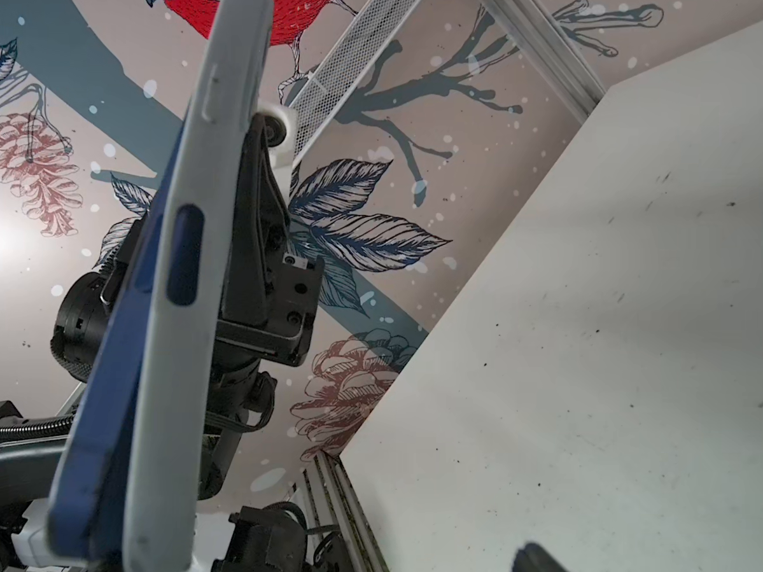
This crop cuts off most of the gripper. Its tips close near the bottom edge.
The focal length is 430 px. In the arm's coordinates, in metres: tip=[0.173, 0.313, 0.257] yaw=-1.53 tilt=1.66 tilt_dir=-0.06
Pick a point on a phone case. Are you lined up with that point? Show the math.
Phone case: pixel (179, 340)
Going straight down, the gripper lands: below the picture
Gap right in the picture ≈ 0.019 m
Gap up in the picture ≈ -0.001 m
Picture right, in the arm's axes = (cos(yaw), sin(yaw)) = (cos(-1.53), sin(-1.53)) = (0.041, -0.999)
Picture up, in the arm's axes = (-sin(yaw), cos(yaw)) = (0.999, 0.041)
Move = gap right × picture right + gap up × picture up = 0.019 × (0.041, -0.999) + (-0.001) × (0.999, 0.041) = (0.000, -0.019) m
Target = tip + move = (0.173, 0.313) + (0.000, -0.019) = (0.173, 0.294) m
Distance to move = √(0.000² + (-0.019)²) = 0.019 m
Lined up (within 0.02 m)? 0.019 < 0.02, so yes
